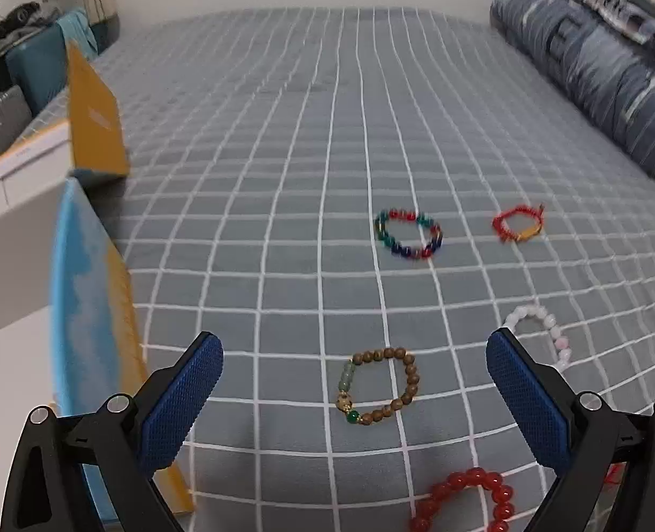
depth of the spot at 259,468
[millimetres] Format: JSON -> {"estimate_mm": 182}
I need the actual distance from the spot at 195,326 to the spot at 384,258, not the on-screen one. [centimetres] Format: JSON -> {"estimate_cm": 17.1}
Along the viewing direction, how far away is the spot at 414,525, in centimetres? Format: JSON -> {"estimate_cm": 15.0}
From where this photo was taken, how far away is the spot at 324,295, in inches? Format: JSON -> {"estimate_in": 10.4}
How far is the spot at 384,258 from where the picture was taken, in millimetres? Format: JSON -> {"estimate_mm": 288}
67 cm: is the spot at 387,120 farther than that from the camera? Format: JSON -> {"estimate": false}
